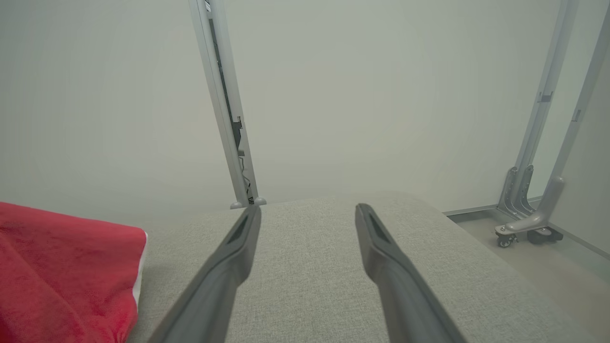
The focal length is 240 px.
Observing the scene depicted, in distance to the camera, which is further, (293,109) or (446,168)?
(446,168)

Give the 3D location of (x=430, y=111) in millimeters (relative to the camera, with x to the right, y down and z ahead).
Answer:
(389, -247, 724)

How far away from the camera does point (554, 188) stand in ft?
2.35

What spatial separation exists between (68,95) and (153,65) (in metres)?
0.23

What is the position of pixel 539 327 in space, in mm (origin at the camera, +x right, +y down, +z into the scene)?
(217, 126, 205)

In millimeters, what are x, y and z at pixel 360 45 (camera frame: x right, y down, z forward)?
(150, -390, 623)

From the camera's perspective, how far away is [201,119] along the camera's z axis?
646 millimetres

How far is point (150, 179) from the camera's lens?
687mm

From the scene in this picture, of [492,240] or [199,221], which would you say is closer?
[199,221]

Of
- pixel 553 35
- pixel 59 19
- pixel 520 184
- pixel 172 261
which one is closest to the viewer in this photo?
pixel 172 261

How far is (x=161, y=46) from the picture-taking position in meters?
0.56

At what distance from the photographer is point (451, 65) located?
0.67 metres

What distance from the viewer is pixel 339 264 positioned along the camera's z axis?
0.29m

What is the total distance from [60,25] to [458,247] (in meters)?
0.92

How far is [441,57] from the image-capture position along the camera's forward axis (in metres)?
0.66

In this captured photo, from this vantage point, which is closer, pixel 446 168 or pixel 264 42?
pixel 264 42

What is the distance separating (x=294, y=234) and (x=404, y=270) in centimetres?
29.5

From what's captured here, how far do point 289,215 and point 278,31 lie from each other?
478mm

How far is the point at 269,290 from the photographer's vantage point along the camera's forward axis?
0.26 metres

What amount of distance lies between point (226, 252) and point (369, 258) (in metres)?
0.05

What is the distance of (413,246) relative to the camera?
1.039 feet

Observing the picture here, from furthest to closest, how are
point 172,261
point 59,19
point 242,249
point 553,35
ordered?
point 553,35, point 59,19, point 172,261, point 242,249

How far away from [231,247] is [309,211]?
0.35 meters
